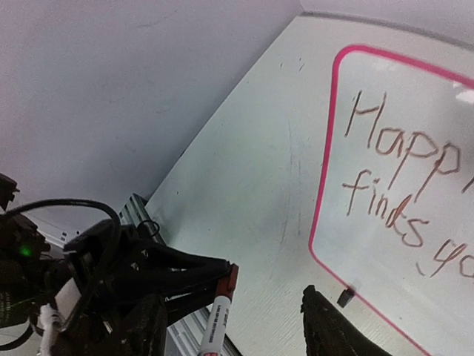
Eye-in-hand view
**Question:** how far forward along the gripper's axis is the glossy white rectangular whiteboard at (392,235) relative to the finger tips
[centimeters]
**Answer:** 9.7 cm.

**Question:** Relative to where the hand is now, is the glossy white rectangular whiteboard at (392,235) left or right?
**Answer:** Right.

